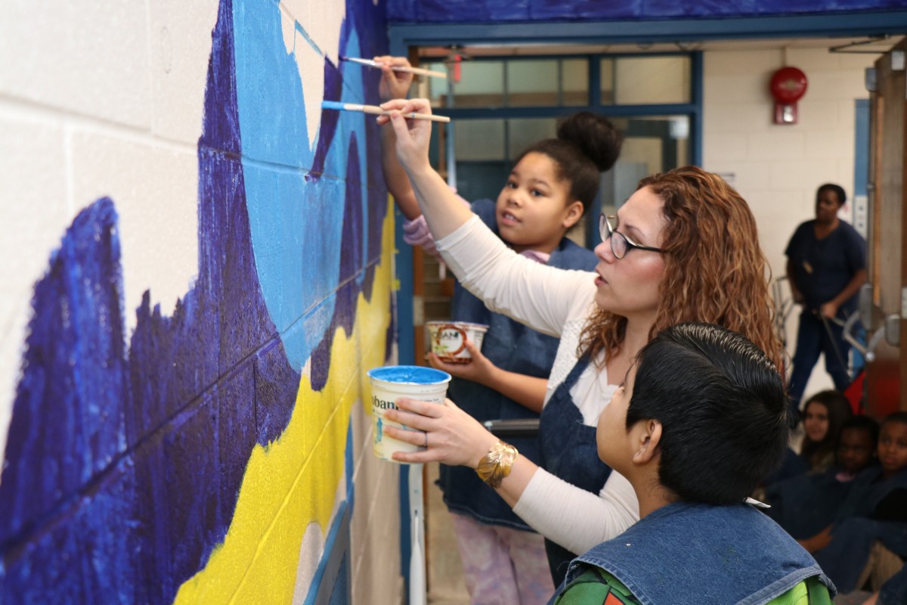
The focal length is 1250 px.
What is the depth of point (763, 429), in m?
1.549
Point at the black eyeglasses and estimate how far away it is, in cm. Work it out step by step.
Location: (618, 239)
Endpoints: (598, 226), (663, 253)
Size in the image = √((663 − 598)² + (253 − 226)²) = 70 px
Real size ≈ 10.5 cm
Depth = focal length × real size / size in the image = 1250 × 10.5 / 70 = 187.5 cm
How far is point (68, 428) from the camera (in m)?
1.010
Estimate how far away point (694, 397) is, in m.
1.538
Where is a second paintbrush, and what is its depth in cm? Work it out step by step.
Location: (379, 110)
Endpoints: (321, 103), (450, 119)
Size in the image = √((450 − 321)² + (119 − 103)²) = 130 px
Real size ≈ 18.0 cm
Depth = focal length × real size / size in the image = 1250 × 18.0 / 130 = 173.1 cm
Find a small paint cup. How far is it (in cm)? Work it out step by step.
Location: (395, 390)
Endpoints: (375, 454), (420, 365)
Size in the image = √((420 − 375)² + (454 − 365)²) = 100 px
Real size ≈ 13.4 cm
Depth = focal length × real size / size in the image = 1250 × 13.4 / 100 = 167.5 cm
